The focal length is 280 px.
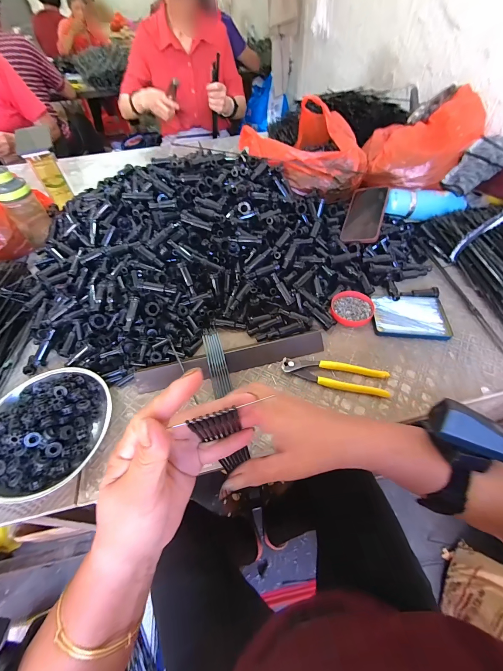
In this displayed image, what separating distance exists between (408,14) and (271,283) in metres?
1.146

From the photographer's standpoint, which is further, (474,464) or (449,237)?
(449,237)

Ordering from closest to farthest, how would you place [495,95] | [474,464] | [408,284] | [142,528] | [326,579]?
[142,528] → [474,464] → [326,579] → [408,284] → [495,95]

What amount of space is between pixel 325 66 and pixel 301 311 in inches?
68.84

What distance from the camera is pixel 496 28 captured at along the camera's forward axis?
707mm

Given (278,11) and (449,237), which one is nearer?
(449,237)

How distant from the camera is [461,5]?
773mm

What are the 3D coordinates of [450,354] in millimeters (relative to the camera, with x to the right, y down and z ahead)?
(339, 31, 472)

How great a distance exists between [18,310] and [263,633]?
25.64 inches

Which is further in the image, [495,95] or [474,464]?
[495,95]

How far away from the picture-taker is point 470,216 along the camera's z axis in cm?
60.0

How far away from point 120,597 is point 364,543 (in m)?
0.451

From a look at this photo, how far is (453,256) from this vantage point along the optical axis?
59.3 centimetres

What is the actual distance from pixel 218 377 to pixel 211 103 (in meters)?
1.221

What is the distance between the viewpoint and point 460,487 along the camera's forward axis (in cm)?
24.7

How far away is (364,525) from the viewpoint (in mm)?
498

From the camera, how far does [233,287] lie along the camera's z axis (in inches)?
21.81

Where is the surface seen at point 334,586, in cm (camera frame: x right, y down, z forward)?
(14.5, 43.5, 48.3)

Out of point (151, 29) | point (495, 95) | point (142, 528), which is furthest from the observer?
point (151, 29)

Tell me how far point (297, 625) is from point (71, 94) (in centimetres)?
270.9

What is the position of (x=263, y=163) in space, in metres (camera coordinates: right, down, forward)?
(0.028, -0.393, 0.636)

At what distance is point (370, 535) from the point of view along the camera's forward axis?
487 mm

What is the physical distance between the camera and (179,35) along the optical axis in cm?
114.4
